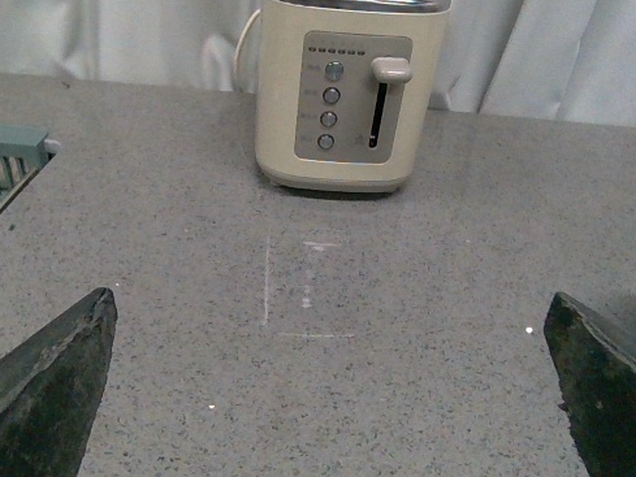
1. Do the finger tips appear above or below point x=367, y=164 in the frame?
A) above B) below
B
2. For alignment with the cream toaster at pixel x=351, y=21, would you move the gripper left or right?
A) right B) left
A
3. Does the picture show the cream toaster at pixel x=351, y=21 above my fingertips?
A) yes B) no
A
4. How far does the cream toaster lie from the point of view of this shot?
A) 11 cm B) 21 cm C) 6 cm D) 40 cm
D
